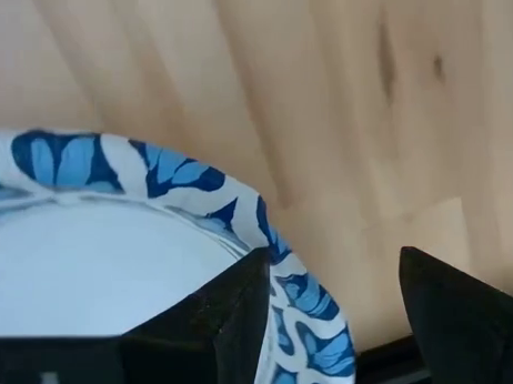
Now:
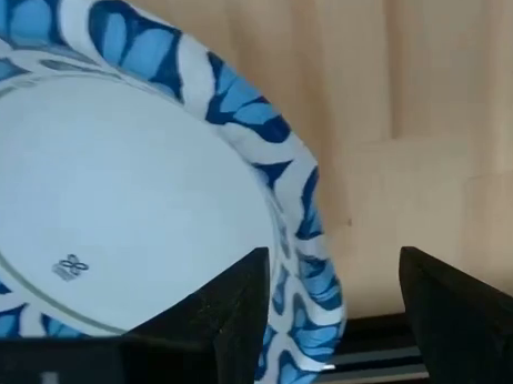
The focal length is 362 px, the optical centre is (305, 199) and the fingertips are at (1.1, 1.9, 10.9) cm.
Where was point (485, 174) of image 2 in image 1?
[377, 223]
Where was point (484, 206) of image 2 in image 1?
[384, 250]
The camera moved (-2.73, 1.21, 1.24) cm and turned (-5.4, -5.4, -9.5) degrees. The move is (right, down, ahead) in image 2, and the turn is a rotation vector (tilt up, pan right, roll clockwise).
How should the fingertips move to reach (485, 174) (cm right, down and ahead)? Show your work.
Match in image 1: (377, 223)
Lens distortion: small
With the camera's turn undone = (377, 223) rotated by (5.4, 5.4, 9.5) degrees = (411, 204)
Parallax in x = 411 - 485 = -74 px
Pixels from centre = 411 - 305 = 106 px
Depth = (focal length * move right - pixels from centre * move ahead) / parallax = (362 * (-2.73) - 106 * 1.24) / (-74) = (-988.26 - 131.44) / (-74) = -1119.7 / (-74) = 15.1 cm
Right of the camera = (x - centre x) * depth / focal length = (485 - 305) * 15.1 / 362 = 7.5 cm
Down from the camera = (y - centre y) * depth / focal length = (174 - 199) * 15.1 / 362 = -1.0 cm
From the fingertips = (right, down, depth) - fingertips = (7.5, -1.0, 15.1) - (1.1, 1.9, 10.9) = (6.4, -2.9, 4.2) cm
Is that point where the fingertips would close? no
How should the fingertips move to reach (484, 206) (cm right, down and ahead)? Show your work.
Match in image 1: (384, 250)
Lens distortion: small
With the camera's turn undone = (384, 250) rotated by (5.4, 5.4, 9.5) degrees = (413, 232)
Parallax in x = 413 - 484 = -71 px
Pixels from centre = 413 - 305 = 108 px
Depth = (focal length * move right - pixels from centre * move ahead) / parallax = (362 * (-2.73) - 108 * 1.24) / (-71) = (-988.26 - 133.92) / (-71) = -1122.18 / (-71) = 15.8 cm
Right of the camera = (x - centre x) * depth / focal length = (484 - 305) * 15.8 / 362 = 7.8 cm
Down from the camera = (y - centre y) * depth / focal length = (206 - 199) * 15.8 / 362 = 0.3 cm
From the fingertips = (right, down, depth) - fingertips = (7.8, 0.3, 15.8) - (1.1, 1.9, 10.9) = (6.7, -1.6, 4.9) cm
Is that point where the fingertips would close? no
